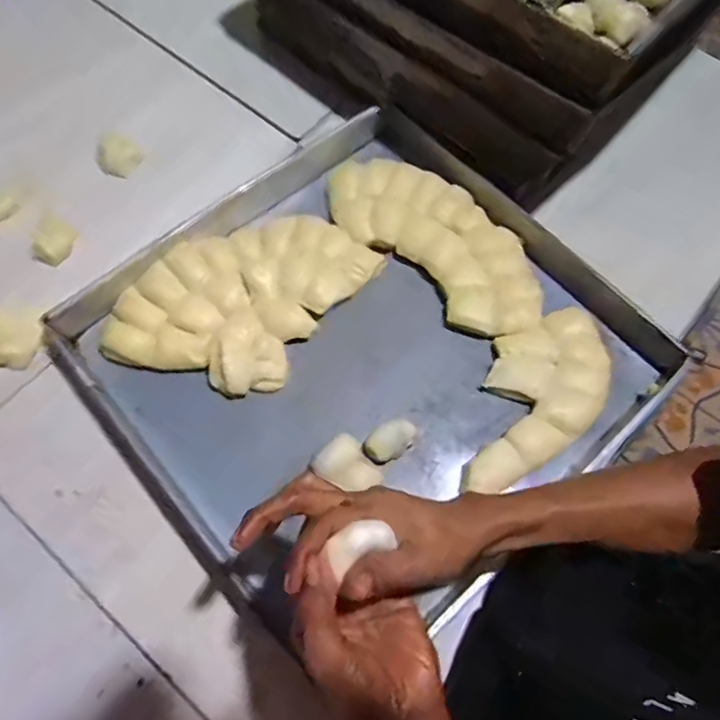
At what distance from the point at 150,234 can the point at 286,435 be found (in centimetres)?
42.5

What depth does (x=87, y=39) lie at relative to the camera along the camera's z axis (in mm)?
727

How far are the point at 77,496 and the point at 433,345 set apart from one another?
38.4cm

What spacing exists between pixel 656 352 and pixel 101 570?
0.586m

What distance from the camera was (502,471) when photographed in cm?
53.4

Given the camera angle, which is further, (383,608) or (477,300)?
(477,300)

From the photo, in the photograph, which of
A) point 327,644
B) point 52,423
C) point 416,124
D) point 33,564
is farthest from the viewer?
point 416,124

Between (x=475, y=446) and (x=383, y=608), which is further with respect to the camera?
(x=475, y=446)

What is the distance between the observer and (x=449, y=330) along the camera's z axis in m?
0.602

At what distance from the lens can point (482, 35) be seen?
52.8 cm

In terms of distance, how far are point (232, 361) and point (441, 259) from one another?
249 millimetres

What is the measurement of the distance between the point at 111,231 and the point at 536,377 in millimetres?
617

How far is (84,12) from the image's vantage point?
28.53 inches

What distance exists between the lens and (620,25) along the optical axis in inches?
21.25

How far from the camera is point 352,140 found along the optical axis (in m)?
0.686

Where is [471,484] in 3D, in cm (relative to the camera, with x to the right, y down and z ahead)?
(10.6, 11.7, 53.2)

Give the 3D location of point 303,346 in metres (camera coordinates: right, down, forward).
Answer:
(-0.059, -0.014, 0.587)

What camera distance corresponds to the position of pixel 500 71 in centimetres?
54.3

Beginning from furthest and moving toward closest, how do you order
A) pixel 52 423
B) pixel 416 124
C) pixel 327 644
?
pixel 416 124 > pixel 52 423 > pixel 327 644

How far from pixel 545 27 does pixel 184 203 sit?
1.723 ft

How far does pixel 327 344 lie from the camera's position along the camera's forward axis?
592 millimetres

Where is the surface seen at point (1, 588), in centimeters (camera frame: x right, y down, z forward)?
(-31.9, 20.2, 49.9)
